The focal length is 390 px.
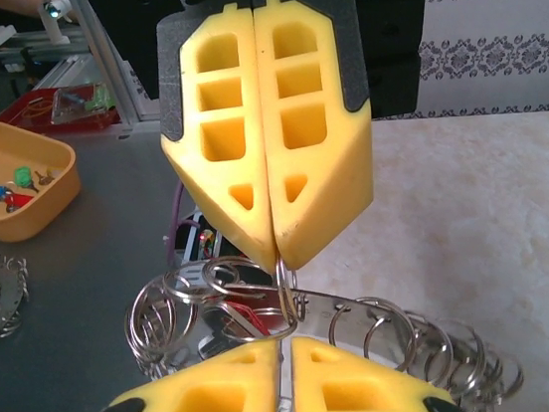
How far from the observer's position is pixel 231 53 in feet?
0.34

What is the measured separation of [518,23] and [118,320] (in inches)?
29.02

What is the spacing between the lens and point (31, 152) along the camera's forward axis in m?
0.64

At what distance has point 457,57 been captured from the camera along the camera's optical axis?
0.66 meters

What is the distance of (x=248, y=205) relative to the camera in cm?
9.2

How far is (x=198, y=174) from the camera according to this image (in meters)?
0.09

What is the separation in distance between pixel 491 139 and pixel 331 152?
631 mm

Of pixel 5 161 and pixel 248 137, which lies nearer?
pixel 248 137

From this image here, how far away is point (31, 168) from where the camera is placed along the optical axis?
2.124 ft

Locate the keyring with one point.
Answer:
[414, 339]

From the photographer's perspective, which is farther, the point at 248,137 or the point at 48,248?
the point at 48,248

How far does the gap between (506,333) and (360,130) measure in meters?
0.40

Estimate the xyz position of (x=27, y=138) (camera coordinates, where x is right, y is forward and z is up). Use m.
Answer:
(-0.392, 0.624, 0.107)

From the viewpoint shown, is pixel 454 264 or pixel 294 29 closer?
pixel 294 29

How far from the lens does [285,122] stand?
0.09m

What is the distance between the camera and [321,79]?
0.09 meters

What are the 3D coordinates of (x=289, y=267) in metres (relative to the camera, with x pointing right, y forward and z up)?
(0.004, 0.091, -0.014)

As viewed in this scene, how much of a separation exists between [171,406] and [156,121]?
73.9cm
